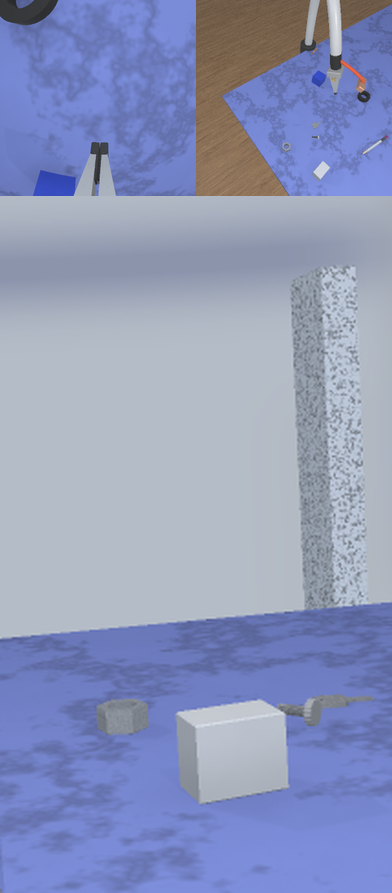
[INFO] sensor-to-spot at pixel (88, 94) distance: 14.2 centimeters
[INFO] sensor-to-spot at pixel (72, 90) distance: 14.0 centimeters
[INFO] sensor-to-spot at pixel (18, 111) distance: 14.5 centimeters
